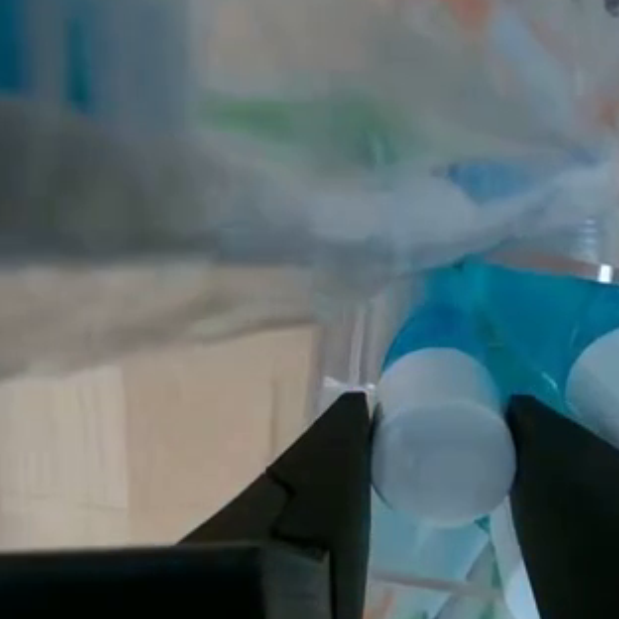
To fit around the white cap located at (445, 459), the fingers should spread 2 cm.
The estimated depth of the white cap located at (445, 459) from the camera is 9 cm.
